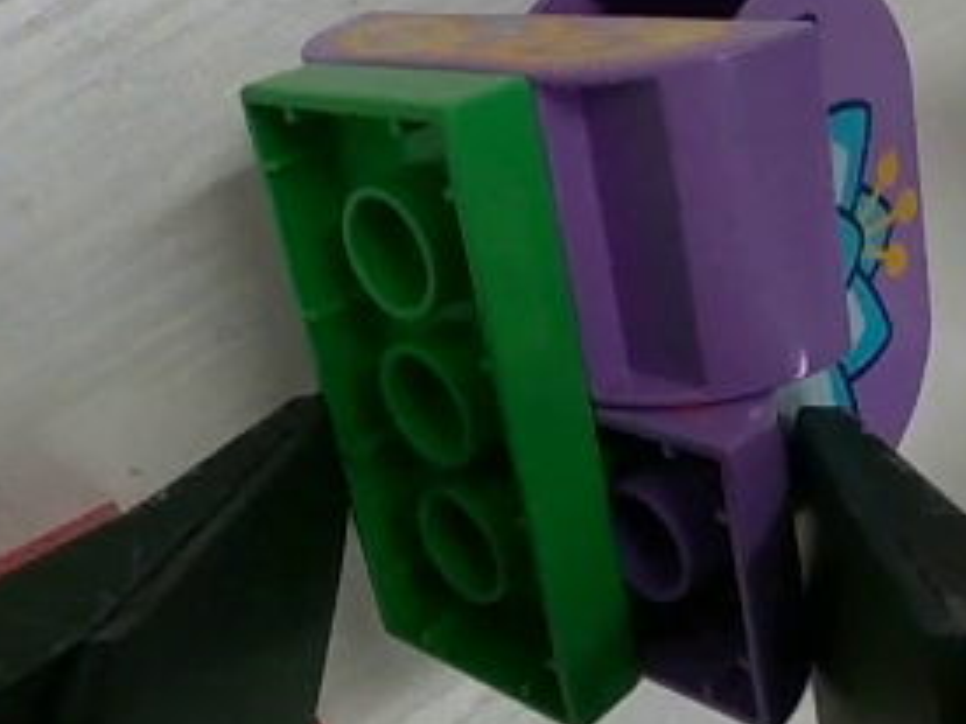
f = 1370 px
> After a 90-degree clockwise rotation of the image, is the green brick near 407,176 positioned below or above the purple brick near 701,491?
above
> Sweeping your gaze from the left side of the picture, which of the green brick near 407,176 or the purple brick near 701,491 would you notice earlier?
the green brick
